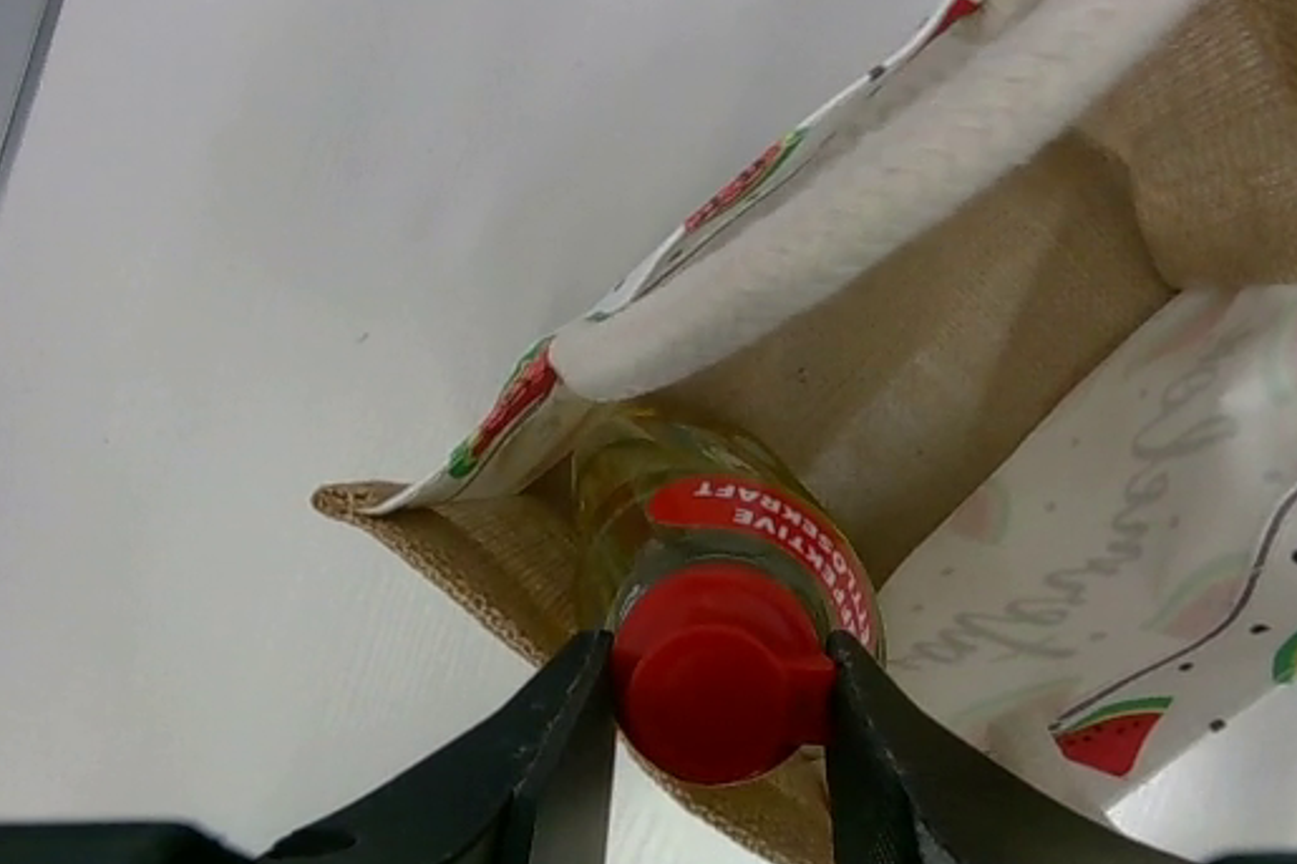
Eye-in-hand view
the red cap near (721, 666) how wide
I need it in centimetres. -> 2.8
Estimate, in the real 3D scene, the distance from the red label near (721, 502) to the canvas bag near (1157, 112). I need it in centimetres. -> 16.6
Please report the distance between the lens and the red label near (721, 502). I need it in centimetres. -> 17.1
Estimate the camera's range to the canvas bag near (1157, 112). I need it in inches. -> 9.6
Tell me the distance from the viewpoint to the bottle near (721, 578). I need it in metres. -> 0.133
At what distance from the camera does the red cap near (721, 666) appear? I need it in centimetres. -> 12.7
